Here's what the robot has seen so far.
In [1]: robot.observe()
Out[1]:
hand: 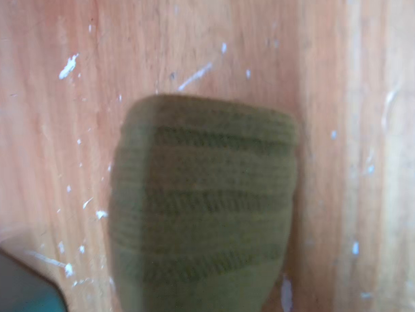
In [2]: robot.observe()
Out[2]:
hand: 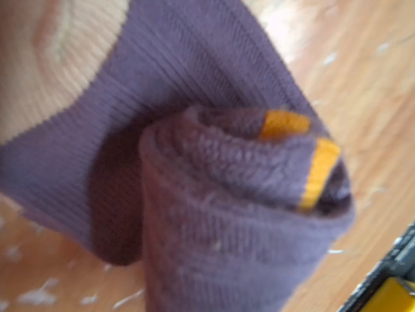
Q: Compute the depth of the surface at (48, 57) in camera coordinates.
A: 6 centimetres, roughly.
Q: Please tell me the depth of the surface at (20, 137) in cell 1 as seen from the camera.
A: The camera is 24 centimetres from the surface at (20, 137) in cell 1.
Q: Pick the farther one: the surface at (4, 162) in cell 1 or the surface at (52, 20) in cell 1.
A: The surface at (4, 162) in cell 1, by depth.
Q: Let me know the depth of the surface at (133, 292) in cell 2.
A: Roughly 11 centimetres.
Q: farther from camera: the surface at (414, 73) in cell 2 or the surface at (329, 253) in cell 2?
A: The surface at (329, 253) in cell 2 is the farther one.
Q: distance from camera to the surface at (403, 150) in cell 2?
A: Roughly 11 centimetres from the viewpoint.
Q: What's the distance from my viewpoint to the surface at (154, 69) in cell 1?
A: The surface at (154, 69) in cell 1 sits about 12 centimetres away.
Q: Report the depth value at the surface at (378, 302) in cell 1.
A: I'd say 8 centimetres.
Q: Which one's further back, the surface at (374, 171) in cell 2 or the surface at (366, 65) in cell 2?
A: The surface at (374, 171) in cell 2 is farther.
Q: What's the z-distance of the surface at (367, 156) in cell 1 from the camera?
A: The depth is 7 centimetres.
